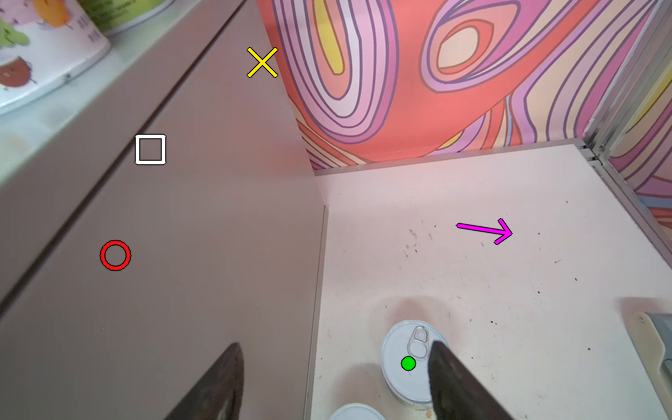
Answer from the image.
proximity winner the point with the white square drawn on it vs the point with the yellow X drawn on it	the point with the white square drawn on it
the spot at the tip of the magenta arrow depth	16.2 inches
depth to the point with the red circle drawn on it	4.2 inches
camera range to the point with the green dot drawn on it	11.2 inches
